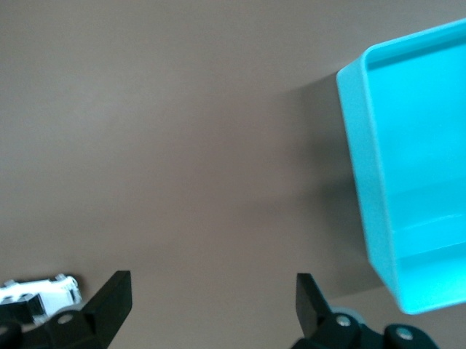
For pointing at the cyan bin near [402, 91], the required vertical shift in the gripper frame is up.
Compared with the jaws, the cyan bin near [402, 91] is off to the right.
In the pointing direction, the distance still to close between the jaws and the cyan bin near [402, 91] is 23.7 cm.
